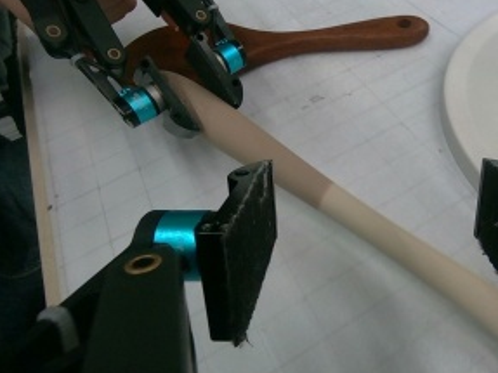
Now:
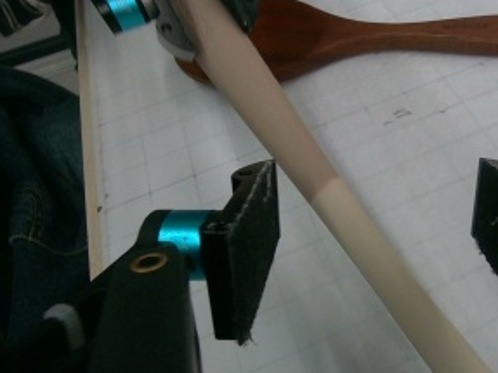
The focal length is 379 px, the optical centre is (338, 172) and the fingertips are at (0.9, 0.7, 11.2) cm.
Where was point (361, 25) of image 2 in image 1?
[276, 34]
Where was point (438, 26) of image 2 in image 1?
[339, 29]
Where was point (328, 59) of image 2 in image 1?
[252, 65]
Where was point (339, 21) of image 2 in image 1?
[257, 33]
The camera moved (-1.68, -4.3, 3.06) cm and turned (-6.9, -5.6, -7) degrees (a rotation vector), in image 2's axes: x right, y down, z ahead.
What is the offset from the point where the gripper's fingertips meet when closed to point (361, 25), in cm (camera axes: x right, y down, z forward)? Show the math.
Same point in image 1: (276, 34)
Lens distortion: small
Without the rotation = (276, 34) rotated by (6.9, 5.6, 7) degrees = (332, -23)
Parallax in y = -23 - 25 = -48 px
Pixels from centre = -23 - 172 = -195 px
Depth = (focal length * move down - pixels from centre * move ahead) / parallax = (379 * (-4.3) - (-195) * 3.06) / (-48) = (-1629.7 - (-596.7)) / (-48) = -1033 / (-48) = 21.5 cm
Right of the camera = (x - centre x) * depth / focal length = (361 - 338) * 21.5 / 379 = 1.3 cm
Down from the camera = (y - centre y) * depth / focal length = (25 - 172) * 21.5 / 379 = -8.3 cm
From the fingertips = (right, down, depth) - fingertips = (1.3, -8.3, 21.5) - (0.9, 0.7, 11.2) = (0.4, -9.0, 10.3) cm
Would closing now pinch that exact spot? no
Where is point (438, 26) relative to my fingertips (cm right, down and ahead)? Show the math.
Same point in image 1: (339, 29)
Lens distortion: small
Without the rotation = (339, 29) rotated by (6.9, 5.6, 7) degrees = (399, -24)
Parallax in y = -24 - 26 = -50 px
Pixels from centre = -24 - 172 = -196 px
Depth = (focal length * move down - pixels from centre * move ahead) / parallax = (379 * (-4.3) - (-196) * 3.06) / (-50) = (-1629.7 - (-599.76)) / (-50) = -1029.94 / (-50) = 20.6 cm
Right of the camera = (x - centre x) * depth / focal length = (438 - 338) * 20.6 / 379 = 5.4 cm
Down from the camera = (y - centre y) * depth / focal length = (26 - 172) * 20.6 / 379 = -7.9 cm
From the fingertips = (right, down, depth) - fingertips = (5.4, -7.9, 20.6) - (0.9, 0.7, 11.2) = (4.5, -8.6, 9.4) cm
Would closing now pinch that exact spot? no
